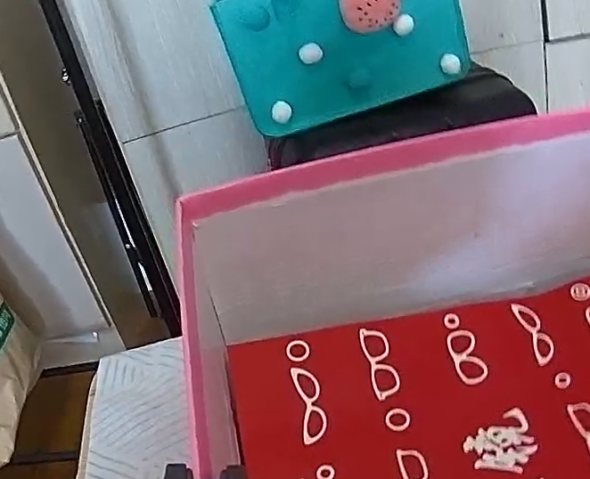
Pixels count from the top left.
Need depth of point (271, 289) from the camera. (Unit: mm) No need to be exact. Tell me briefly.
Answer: Point (271, 289) sits about 280 mm away.
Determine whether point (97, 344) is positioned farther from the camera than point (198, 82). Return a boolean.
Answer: true
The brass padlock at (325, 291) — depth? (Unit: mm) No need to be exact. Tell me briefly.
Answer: I can't spot any brass padlock.
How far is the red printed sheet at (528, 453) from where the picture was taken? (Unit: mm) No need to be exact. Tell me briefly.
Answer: The red printed sheet at (528, 453) sits about 222 mm away.
